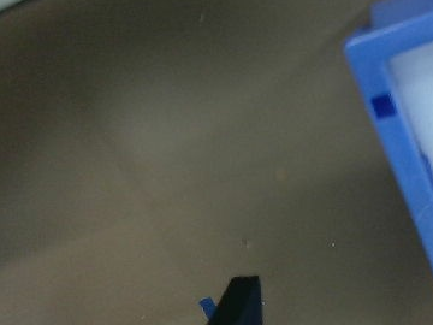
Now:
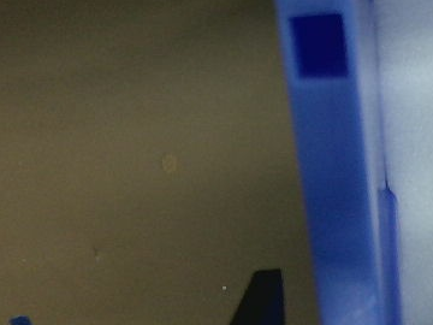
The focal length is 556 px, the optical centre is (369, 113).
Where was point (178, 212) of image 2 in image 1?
[292, 203]
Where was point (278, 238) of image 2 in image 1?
[359, 204]
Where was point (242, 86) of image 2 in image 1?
[313, 115]
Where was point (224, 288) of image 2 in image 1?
[332, 244]
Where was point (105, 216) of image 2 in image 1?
[247, 218]
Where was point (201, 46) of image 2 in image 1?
[282, 98]
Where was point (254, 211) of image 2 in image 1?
[339, 190]
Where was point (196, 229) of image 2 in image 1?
[306, 211]
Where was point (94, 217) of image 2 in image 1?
[240, 220]
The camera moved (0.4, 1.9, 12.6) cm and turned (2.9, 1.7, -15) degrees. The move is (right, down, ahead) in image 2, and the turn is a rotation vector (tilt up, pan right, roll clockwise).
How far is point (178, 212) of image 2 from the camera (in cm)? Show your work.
In image 1: (292, 203)
Lens distortion: small
Without the rotation = (292, 203) rotated by (-2.9, -1.7, 15) degrees = (250, 207)
Parallax in x = 250 - 178 = 72 px
Pixels from centre = 250 - 369 = -119 px
Depth = (focal length * move right - pixels from centre * move ahead) / parallax = (556 * 0.4 - (-119) * 12.6) / 72 = (222.4 - (-1499.4)) / 72 = 1721.8 / 72 = 23.9 cm
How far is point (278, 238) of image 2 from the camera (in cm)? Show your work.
In image 1: (359, 204)
Lens distortion: small
Without the rotation = (359, 204) rotated by (-2.9, -1.7, 15) degrees = (315, 225)
Parallax in x = 315 - 278 = 37 px
Pixels from centre = 315 - 369 = -54 px
Depth = (focal length * move right - pixels from centre * move ahead) / parallax = (556 * 0.4 - (-54) * 12.6) / 37 = (222.4 - (-680.4)) / 37 = 902.8 / 37 = 24.4 cm
